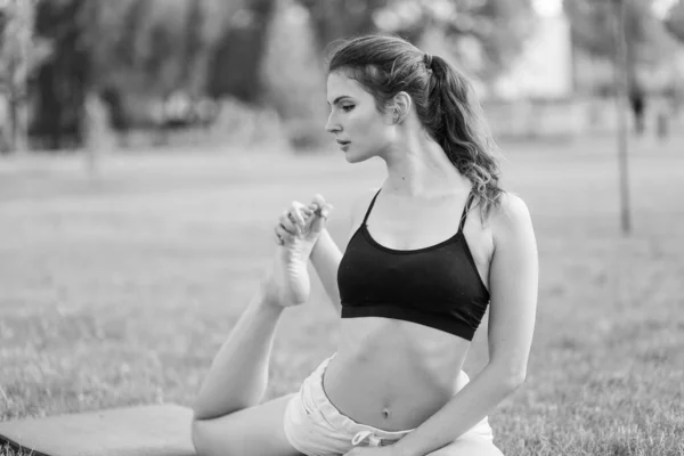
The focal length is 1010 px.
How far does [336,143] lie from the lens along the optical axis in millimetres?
2867

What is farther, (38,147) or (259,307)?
(38,147)

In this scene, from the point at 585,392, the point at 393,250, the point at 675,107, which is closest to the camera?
the point at 393,250

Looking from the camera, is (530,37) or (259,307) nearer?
(259,307)

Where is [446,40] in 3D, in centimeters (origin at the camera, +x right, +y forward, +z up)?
(434, 4194, 780)

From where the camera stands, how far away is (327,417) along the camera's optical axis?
2840mm

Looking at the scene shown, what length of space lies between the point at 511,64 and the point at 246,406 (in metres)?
40.9

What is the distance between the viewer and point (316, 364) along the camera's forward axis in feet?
19.2

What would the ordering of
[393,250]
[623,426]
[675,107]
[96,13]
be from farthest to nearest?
[675,107] → [96,13] → [623,426] → [393,250]

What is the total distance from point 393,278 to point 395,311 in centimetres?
9

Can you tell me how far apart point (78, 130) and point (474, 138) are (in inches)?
1755

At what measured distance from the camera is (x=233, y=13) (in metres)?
44.7

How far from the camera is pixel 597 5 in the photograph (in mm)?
43125

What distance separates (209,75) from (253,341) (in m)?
43.1

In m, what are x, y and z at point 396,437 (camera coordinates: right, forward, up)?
(0.15, 2.73, -0.57)

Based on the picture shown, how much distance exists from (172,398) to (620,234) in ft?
27.7

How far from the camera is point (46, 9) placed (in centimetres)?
4228

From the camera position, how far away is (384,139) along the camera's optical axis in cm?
280

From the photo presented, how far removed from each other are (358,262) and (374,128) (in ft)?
1.23

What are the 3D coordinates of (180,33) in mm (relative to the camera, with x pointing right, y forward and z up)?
(-6624, 41406, 7981)

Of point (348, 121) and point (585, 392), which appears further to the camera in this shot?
point (585, 392)

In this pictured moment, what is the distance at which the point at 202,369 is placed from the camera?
222 inches

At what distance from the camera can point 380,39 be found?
2.78 meters
